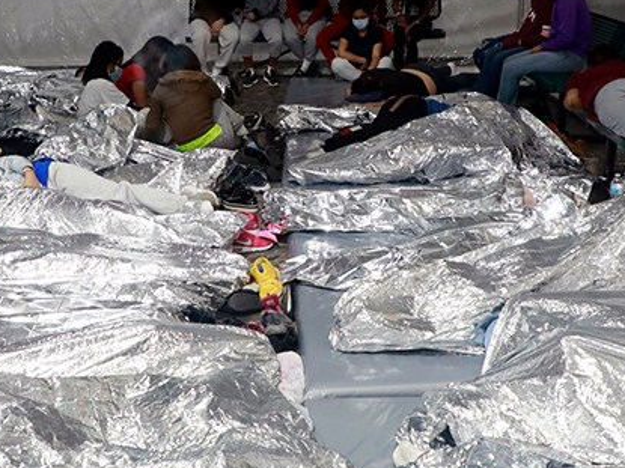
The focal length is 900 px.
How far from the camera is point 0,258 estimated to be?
8.69 feet

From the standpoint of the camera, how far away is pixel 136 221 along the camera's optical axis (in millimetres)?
2959

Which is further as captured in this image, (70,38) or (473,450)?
(70,38)

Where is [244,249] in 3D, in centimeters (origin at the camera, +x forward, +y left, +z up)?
(320, 24, -5)

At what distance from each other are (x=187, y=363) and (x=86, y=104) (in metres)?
2.75

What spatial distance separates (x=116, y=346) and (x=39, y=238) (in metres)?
0.76

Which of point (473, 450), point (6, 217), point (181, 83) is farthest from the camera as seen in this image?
point (181, 83)

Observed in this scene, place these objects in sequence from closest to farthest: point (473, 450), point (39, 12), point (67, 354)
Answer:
point (473, 450) → point (67, 354) → point (39, 12)

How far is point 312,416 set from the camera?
2.03m

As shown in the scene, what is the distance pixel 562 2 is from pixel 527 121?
1116mm

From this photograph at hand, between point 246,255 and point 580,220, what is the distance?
1.18 metres

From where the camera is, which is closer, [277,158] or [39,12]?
[277,158]

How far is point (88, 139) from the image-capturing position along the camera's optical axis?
13.4ft

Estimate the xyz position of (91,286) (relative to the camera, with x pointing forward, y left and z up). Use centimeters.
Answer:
(258, 64, -15)

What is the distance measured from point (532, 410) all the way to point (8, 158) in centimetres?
257

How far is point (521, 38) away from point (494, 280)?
134 inches

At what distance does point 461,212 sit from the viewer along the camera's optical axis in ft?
10.4

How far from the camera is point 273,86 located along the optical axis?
21.0 feet

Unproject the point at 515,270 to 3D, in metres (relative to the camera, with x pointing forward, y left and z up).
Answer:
(2.36, -0.53, -0.09)

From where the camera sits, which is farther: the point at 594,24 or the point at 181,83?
the point at 594,24

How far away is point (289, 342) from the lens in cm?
244

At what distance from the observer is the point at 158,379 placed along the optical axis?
1.95 meters

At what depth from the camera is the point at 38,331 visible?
7.74 feet
